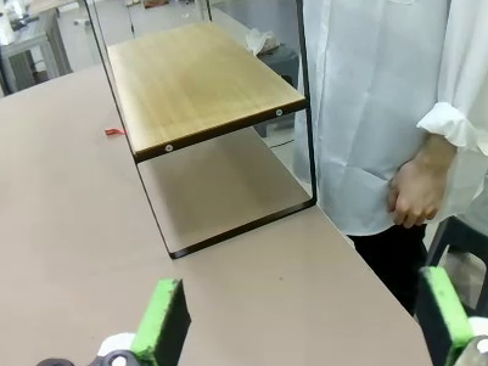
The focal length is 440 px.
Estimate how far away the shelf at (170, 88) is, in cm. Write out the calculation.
True span ≈ 20.0 cm
Opposite edges: (118, 106), (259, 59)
Span in pixels = √((259 - 118)² + (106 - 59)²) = 149 px
Depth = focal length × true span / span in pixels = 440 × 20.0 / 149 = 59.1 cm
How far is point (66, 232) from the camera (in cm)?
58.2
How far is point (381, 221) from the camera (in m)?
0.744
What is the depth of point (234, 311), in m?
0.457
